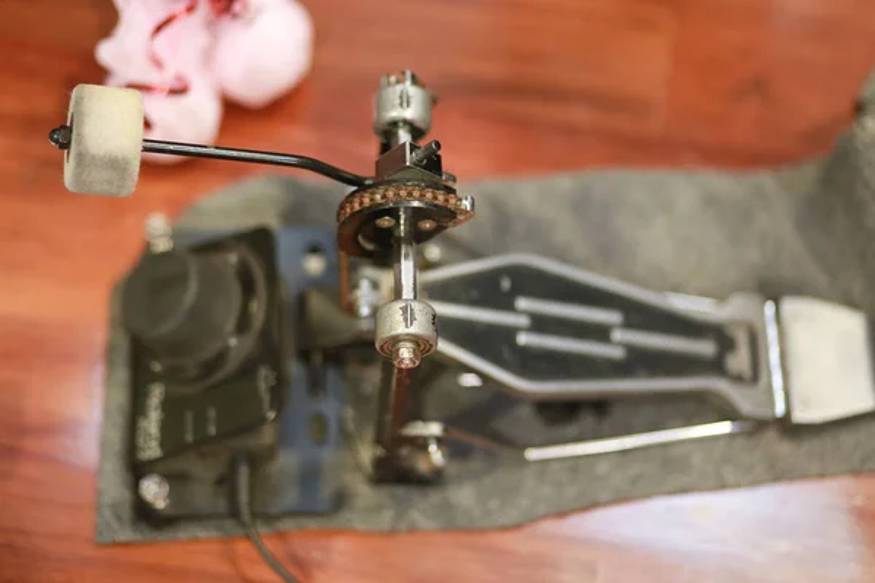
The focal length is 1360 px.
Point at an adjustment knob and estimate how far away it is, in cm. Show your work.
Location: (183, 305)
Endpoints: (123, 311), (241, 298)
Size in pixels = sqrt((241 - 123)**2 + (311 - 298)**2) = 119 px
Real size ~ 6.8 cm
Distance = focal length * real size / size in pixels = 1360 * 6.8 / 119 = 77.7 cm
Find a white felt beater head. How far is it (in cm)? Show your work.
Location: (104, 140)
Endpoints: (101, 194), (108, 88)
Size in pixels = sqrt((108 - 101)**2 + (194 - 88)**2) = 106 px
Real size ~ 4.9 cm
Distance = focal length * real size / size in pixels = 1360 * 4.9 / 106 = 62.9 cm
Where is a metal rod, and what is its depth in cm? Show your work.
Location: (636, 439)
Endpoints: (522, 454), (756, 424)
Size in pixels = sqrt((756 - 522)**2 + (454 - 424)**2) = 236 px
Real size ~ 15.2 cm
Distance = focal length * real size / size in pixels = 1360 * 15.2 / 236 = 87.6 cm
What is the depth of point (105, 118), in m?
0.618
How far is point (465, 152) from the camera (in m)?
0.953
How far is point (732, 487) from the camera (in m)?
0.872
